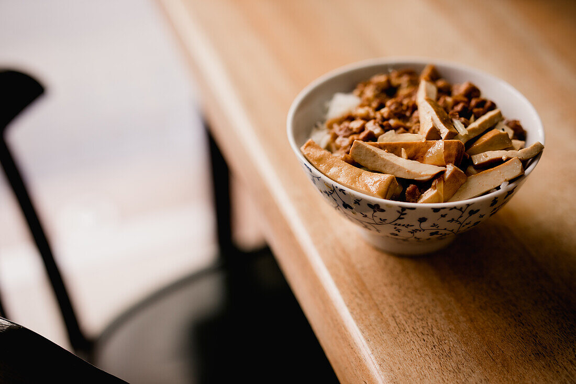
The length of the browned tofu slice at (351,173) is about 0.05 m.
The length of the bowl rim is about 0.14 m.
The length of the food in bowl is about 0.11 m.
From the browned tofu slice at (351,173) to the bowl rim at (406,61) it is 0.10 m.
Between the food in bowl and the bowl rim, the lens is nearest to the food in bowl.
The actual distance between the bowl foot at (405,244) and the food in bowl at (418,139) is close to 0.05 m.
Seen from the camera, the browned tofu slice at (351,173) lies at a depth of 0.30 m.
